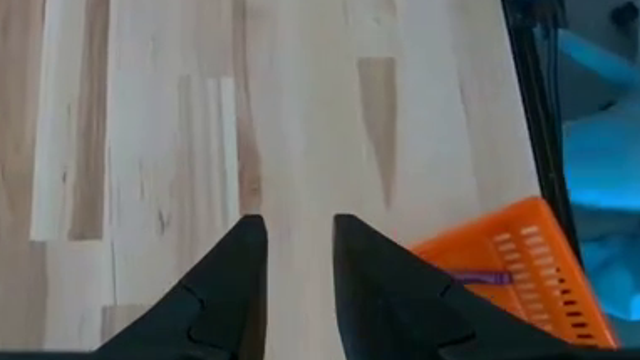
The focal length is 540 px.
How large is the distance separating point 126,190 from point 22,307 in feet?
0.30

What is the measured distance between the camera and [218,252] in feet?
0.28

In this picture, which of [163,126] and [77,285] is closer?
[77,285]

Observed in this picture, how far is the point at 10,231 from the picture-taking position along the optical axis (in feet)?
1.03

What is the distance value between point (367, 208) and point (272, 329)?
0.344 feet

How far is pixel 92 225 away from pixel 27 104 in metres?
0.09

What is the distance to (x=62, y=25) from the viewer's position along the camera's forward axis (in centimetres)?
35.4

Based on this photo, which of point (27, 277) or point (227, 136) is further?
point (227, 136)

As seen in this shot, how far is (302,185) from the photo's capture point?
377 millimetres

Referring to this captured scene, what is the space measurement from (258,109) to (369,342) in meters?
0.31

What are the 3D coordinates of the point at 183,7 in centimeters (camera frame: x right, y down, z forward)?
(-10.1, -12.7, 38.3)

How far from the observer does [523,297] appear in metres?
0.40

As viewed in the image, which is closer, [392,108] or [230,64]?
[230,64]

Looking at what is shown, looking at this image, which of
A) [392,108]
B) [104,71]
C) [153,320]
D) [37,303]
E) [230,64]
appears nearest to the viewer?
[153,320]

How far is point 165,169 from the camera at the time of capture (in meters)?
0.35

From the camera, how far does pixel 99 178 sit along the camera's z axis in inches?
13.32

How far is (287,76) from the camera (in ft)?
1.29

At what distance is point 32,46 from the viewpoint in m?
0.34

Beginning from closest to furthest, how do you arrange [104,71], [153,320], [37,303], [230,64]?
[153,320]
[37,303]
[104,71]
[230,64]

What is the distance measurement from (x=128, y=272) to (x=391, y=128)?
0.689 ft

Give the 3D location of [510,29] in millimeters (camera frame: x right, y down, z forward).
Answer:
(153, -124, 457)

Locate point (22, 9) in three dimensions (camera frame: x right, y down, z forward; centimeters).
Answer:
(-20.7, -11.9, 34.9)

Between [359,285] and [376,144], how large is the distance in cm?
31.7
